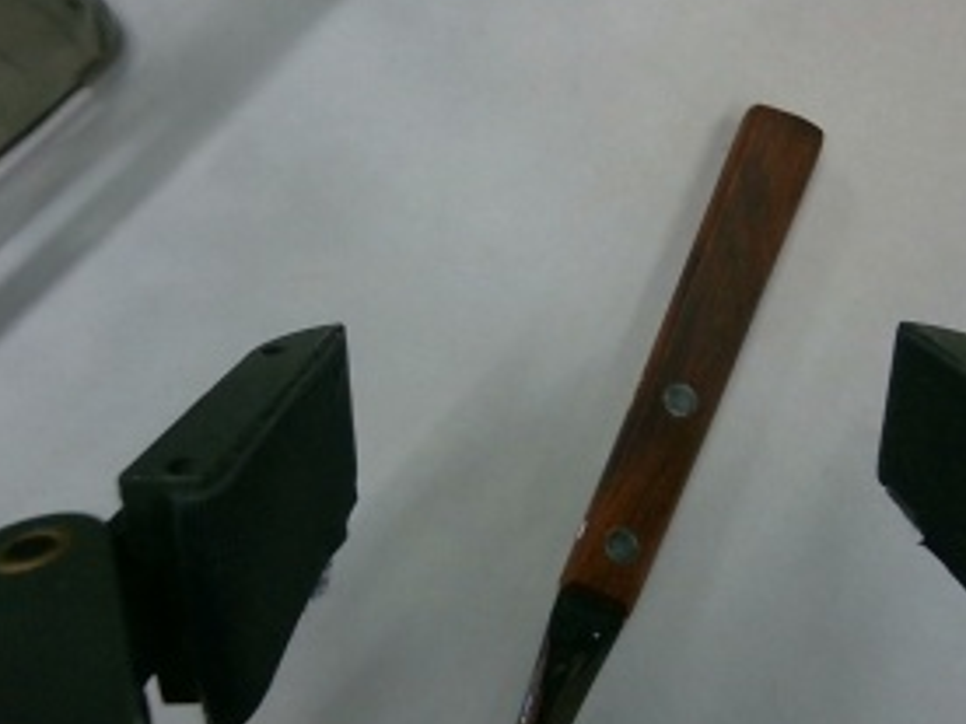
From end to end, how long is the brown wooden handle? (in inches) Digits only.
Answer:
3.7
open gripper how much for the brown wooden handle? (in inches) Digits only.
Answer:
0.5
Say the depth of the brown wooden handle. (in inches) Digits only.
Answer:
5.4
